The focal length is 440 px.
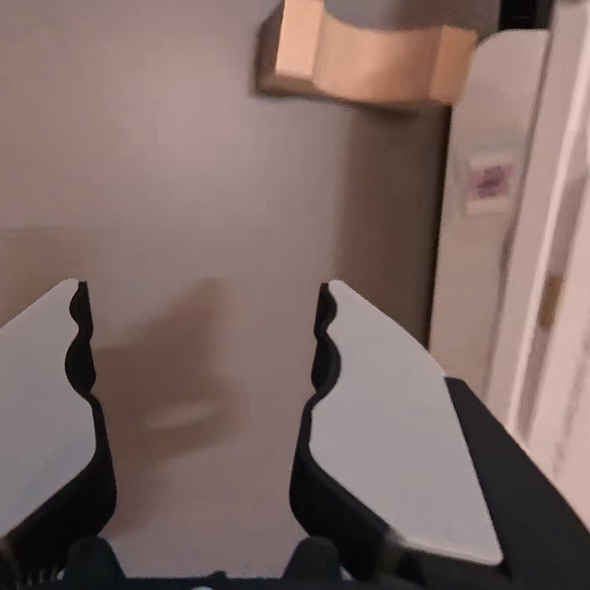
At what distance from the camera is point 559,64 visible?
0.150 m

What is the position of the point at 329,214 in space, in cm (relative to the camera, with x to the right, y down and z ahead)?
(1.4, -4.3, 24.9)

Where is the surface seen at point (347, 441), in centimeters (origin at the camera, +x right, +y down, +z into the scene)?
(0.8, 2.5, 7.9)

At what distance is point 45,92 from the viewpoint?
0.602ft

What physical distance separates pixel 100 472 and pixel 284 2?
19.4cm

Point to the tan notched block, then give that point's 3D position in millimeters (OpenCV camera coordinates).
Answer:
(360,60), at (27, -111, 226)

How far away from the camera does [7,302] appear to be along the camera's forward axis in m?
0.196

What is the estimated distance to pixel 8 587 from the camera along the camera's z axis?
5.4 centimetres

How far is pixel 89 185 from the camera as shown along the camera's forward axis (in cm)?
19.9

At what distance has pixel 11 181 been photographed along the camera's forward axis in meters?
0.185

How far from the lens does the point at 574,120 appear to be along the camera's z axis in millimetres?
151

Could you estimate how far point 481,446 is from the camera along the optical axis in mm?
83
